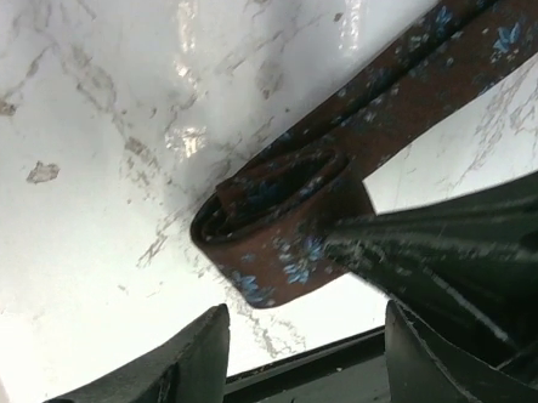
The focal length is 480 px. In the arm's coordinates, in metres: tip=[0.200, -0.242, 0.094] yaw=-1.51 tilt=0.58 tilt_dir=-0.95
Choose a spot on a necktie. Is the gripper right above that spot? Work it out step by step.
Necktie: pixel (260, 230)
Spot straight below the gripper: (247, 246)
Gap right in the image ≈ 0.005 m
Gap up in the image ≈ 0.006 m
Image right, in the arm's axes = (cos(yaw), sin(yaw)) = (cos(-1.51), sin(-1.51)) = (0.061, -0.998)
Image up, in the arm's axes = (-sin(yaw), cos(yaw)) = (0.998, 0.061)
Move = gap right * image right + gap up * image up = 0.005 * (0.061, -0.998) + 0.006 * (0.998, 0.061) = (0.006, -0.005) m
New position = tip + move = (0.200, -0.242) + (0.006, -0.005) = (0.206, -0.247) m
Length of the move = sqrt(0.006^2 + (-0.005)^2) = 0.008 m
Lined up (within 0.02 m)? 0.008 < 0.02, so yes
